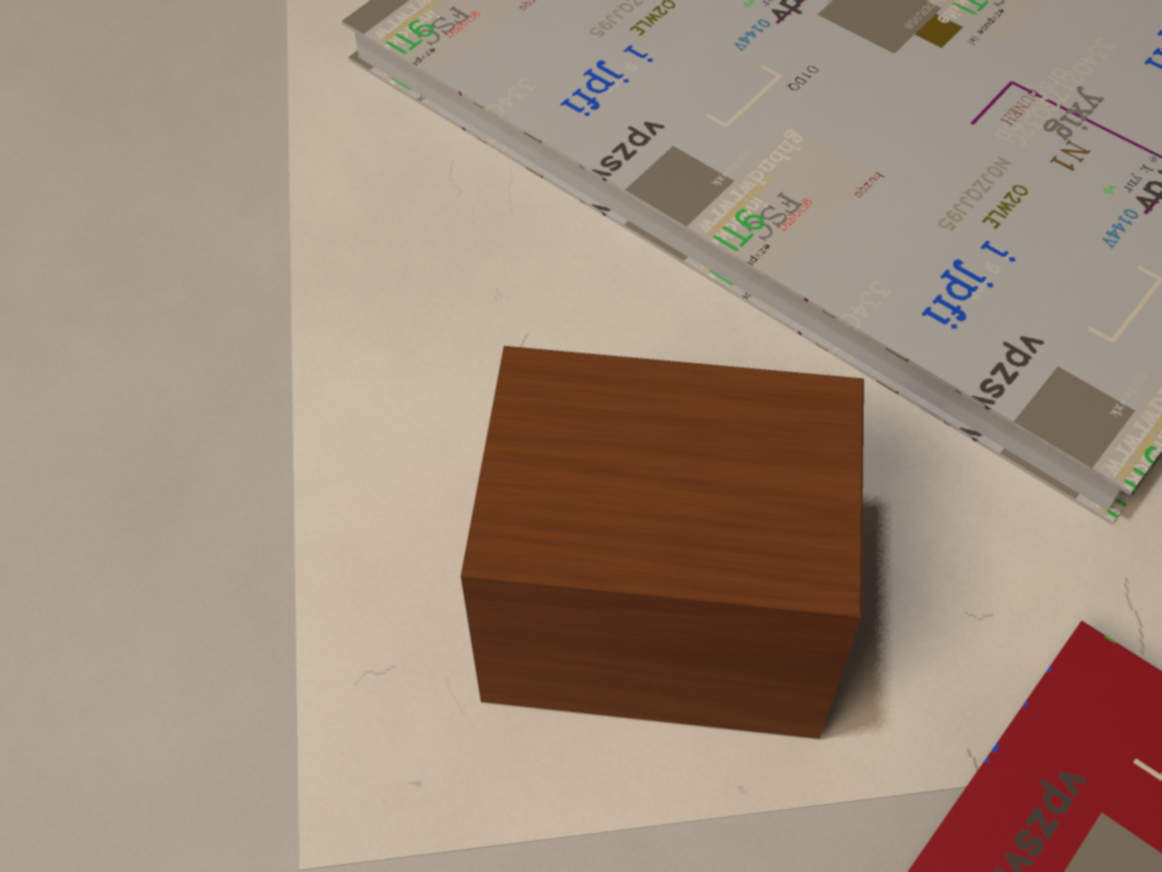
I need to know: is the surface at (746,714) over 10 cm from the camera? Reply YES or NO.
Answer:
YES
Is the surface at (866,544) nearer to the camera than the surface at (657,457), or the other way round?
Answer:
The surface at (657,457).
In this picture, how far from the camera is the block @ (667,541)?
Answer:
It's 20.7 cm away.
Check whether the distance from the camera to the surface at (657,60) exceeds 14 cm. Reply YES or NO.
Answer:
YES
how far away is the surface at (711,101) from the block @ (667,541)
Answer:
Around 13.2 cm, point to point.
